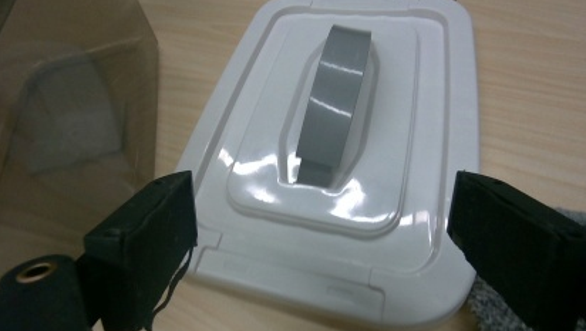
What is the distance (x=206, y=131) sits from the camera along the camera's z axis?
21.7 centimetres

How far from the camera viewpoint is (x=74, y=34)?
0.544 feet

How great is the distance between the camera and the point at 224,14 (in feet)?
0.939

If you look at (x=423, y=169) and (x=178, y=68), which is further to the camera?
(x=178, y=68)

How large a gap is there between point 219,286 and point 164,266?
0.327 ft

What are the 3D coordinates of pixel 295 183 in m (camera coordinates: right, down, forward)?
(0.001, 0.011, 0.184)

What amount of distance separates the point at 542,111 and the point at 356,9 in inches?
6.33

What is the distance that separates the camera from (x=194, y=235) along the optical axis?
0.297 feet

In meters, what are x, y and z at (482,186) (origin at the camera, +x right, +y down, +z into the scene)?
(0.051, 0.006, 0.082)

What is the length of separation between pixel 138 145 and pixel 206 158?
48mm

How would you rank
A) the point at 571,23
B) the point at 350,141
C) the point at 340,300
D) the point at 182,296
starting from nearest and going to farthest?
the point at 340,300
the point at 182,296
the point at 350,141
the point at 571,23

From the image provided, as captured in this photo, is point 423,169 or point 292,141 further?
point 292,141

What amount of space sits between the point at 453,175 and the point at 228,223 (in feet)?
0.425

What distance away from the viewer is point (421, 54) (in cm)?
22.9

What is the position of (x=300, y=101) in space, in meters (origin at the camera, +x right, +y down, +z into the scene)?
(0.006, -0.046, 0.221)

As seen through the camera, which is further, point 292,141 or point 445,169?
point 292,141

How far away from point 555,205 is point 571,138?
4.8 centimetres

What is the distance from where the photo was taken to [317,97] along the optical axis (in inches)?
6.59

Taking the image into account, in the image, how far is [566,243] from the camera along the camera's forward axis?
0.060 meters

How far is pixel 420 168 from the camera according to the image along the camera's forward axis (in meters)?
0.180

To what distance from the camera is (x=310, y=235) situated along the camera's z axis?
0.169 metres

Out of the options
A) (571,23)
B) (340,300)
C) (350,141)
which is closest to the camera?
(340,300)

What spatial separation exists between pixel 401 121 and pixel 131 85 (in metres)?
0.184
